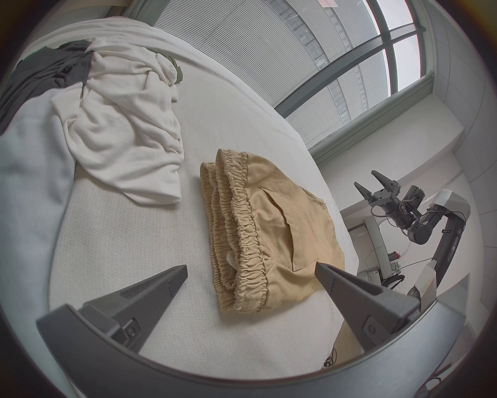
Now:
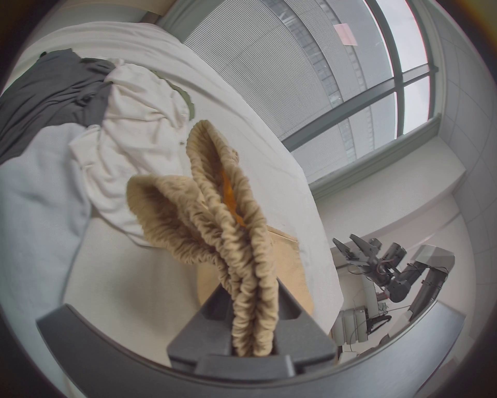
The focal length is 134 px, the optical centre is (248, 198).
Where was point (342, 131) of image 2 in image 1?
[334, 95]
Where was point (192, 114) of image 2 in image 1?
[179, 76]
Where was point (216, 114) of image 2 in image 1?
[204, 79]
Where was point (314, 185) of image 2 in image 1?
[313, 151]
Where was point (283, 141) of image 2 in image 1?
[274, 108]
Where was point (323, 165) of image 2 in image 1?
[320, 129]
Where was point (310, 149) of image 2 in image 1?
[303, 113]
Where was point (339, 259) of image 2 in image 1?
[346, 222]
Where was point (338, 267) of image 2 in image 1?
[349, 230]
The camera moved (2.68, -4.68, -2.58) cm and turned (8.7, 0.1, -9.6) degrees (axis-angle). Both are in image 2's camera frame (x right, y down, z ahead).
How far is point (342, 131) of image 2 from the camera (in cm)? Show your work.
Match in image 1: (334, 95)
Lens distortion: too large to triangulate
Depth ≈ 118.2 cm
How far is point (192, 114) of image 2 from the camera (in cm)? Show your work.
Match in image 1: (179, 76)
Lens distortion: too large to triangulate
Depth ≈ 26.0 cm
